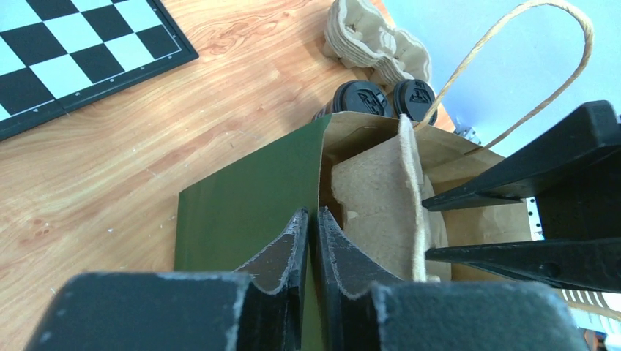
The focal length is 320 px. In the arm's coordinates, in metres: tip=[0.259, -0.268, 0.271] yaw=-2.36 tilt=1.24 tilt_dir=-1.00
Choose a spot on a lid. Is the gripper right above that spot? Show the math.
Lid: at (359, 95)
Spot straight below the gripper: (192, 248)
Gap right in the picture ≈ 0.167 m
Gap up in the picture ≈ 0.201 m
Picture right, in the arm's axes = (cos(yaw), sin(yaw)) = (cos(-2.36), sin(-2.36)) = (-0.710, -0.704)
Picture up, in the arm's axes = (-sin(yaw), cos(yaw)) = (0.704, -0.710)
Move = gap right · picture right + gap up · picture up = 0.167 · (-0.710, -0.704) + 0.201 · (0.704, -0.710) = (0.023, -0.260) m
Goal = tip + move = (0.259, -0.268) + (0.023, -0.260) = (0.282, -0.528) m
Distance to move = √(0.023² + (-0.260)²) = 0.261 m
Lined up (within 0.02 m)? 0.261 ≥ 0.02, so no
